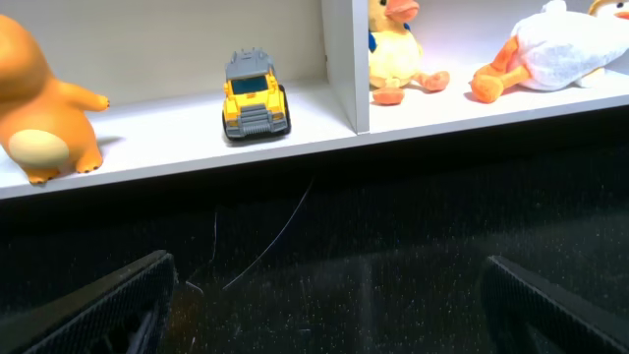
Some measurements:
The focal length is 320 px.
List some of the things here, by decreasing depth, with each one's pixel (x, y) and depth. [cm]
- yellow duck plush toy: [395, 55]; 34.9 cm
- white duck plush toy: [555, 48]; 30.3 cm
- yellow toy truck: [255, 103]; 28.7 cm
- orange dinosaur figurine: [44, 126]; 26.5 cm

